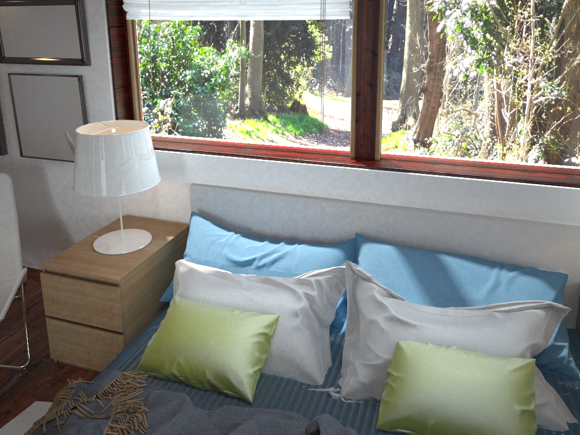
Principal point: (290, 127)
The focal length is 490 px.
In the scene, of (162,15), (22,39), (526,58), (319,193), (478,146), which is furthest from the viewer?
(22,39)

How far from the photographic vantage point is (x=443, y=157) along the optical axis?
2320mm

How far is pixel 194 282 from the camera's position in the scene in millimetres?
2106

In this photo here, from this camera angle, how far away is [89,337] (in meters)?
2.23

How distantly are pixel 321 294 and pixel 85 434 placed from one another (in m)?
0.93

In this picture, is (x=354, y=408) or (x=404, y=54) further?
(x=404, y=54)

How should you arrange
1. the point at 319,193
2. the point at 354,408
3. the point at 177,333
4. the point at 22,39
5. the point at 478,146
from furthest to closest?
the point at 22,39 > the point at 319,193 > the point at 478,146 > the point at 177,333 > the point at 354,408

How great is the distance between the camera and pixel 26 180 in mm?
3023

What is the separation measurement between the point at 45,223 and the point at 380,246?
82.4 inches

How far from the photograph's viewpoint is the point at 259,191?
2.50 meters

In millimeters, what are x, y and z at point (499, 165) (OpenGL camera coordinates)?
(951, -169, -2246)

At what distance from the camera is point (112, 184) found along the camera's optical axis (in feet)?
7.24

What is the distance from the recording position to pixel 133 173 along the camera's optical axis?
2.24m

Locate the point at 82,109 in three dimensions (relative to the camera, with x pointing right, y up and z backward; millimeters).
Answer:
(-1140, 103, -2714)

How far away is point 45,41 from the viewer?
272cm

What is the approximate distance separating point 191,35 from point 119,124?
0.60 m

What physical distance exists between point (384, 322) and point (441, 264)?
446 millimetres

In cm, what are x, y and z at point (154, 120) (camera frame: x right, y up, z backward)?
(-76, 4, -280)

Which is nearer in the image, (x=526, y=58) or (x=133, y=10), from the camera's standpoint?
(x=526, y=58)

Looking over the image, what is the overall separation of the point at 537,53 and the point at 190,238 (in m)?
1.79

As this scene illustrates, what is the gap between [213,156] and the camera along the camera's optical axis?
2.56 meters

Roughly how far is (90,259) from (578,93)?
2.28 meters

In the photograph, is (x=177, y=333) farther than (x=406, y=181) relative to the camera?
No
